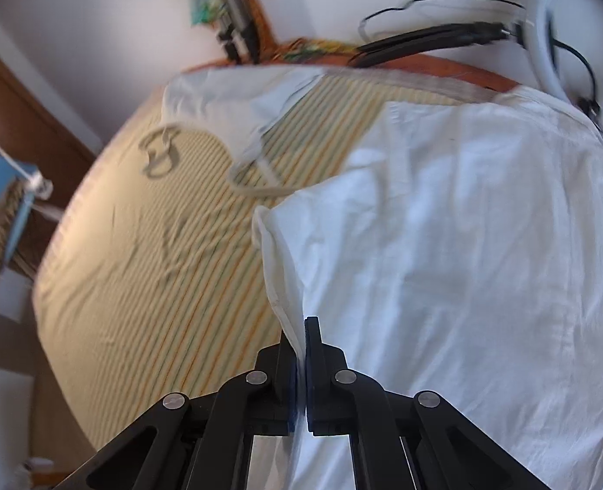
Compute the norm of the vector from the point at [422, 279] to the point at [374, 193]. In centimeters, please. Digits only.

6.9

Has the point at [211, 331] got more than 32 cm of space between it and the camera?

no

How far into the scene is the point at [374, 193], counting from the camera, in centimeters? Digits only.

18.4

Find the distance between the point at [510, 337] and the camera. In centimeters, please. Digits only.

12.2

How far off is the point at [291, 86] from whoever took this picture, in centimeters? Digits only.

26.2

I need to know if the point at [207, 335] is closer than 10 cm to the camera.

no

